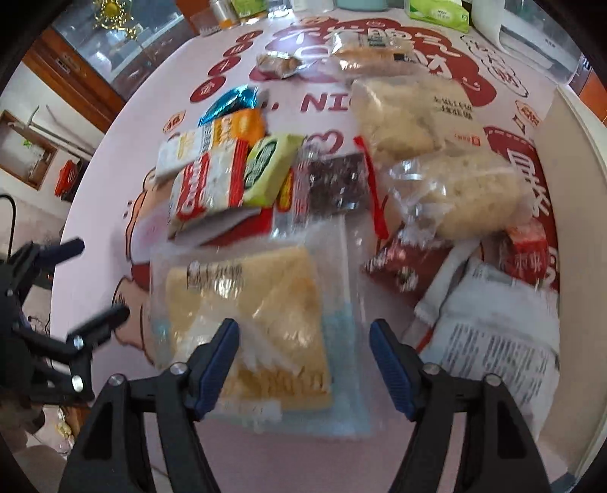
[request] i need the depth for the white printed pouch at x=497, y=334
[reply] 0.073 metres.
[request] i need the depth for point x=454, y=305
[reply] 0.098 metres.
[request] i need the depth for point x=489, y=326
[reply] 0.077 metres.
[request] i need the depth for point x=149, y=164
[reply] 0.215 metres.
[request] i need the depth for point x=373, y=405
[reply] 0.119 metres.
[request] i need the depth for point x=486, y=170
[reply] 0.097 metres.
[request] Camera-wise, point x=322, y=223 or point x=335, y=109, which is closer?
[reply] Point x=322, y=223.
